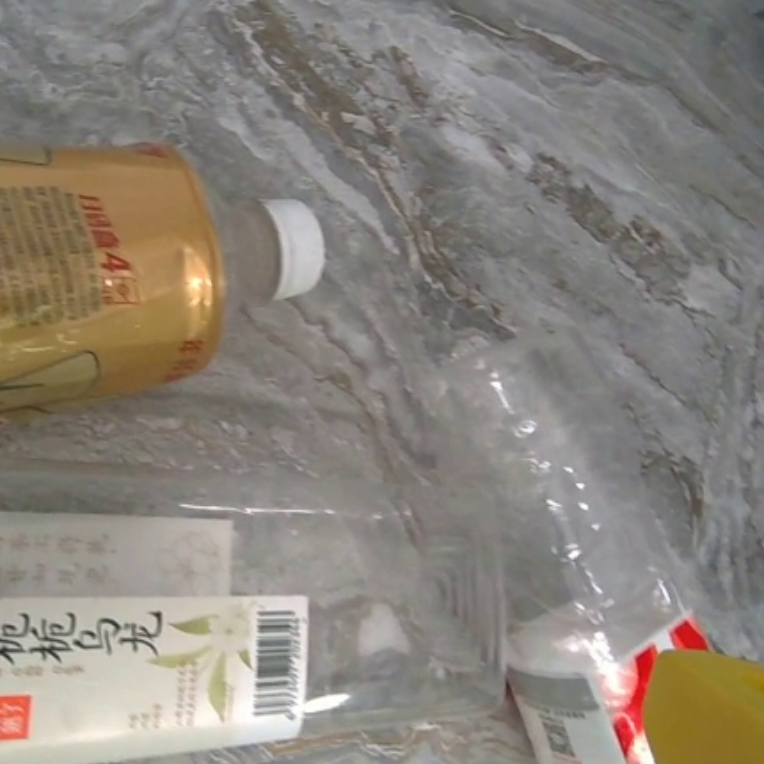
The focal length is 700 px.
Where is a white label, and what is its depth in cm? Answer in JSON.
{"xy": [68, 683], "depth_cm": 14.9}
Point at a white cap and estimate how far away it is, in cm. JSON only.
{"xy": [297, 222], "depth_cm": 20.4}
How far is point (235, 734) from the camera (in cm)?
16.5
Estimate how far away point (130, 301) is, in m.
0.16
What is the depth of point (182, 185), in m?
0.17
